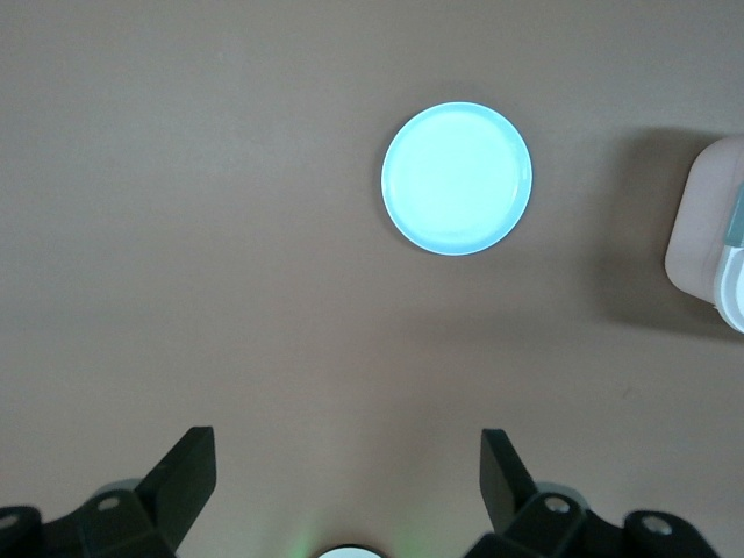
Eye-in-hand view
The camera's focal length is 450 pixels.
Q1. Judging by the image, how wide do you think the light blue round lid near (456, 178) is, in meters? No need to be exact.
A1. Approx. 0.18 metres

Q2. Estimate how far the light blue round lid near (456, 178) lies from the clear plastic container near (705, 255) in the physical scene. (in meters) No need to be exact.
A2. Approx. 0.29 metres

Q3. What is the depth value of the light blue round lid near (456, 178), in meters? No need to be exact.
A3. Approx. 0.57 metres

